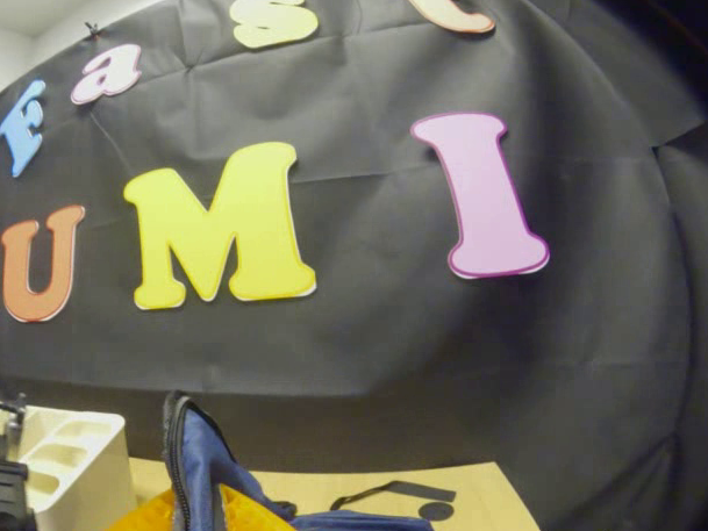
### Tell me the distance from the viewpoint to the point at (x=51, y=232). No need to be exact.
73 centimetres

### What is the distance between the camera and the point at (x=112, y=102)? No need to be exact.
78 centimetres

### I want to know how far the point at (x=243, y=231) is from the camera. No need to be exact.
65 centimetres

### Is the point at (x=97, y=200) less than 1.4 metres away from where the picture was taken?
Yes

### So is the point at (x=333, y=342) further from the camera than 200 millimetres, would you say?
Yes

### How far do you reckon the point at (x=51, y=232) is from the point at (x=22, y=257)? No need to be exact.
14 centimetres

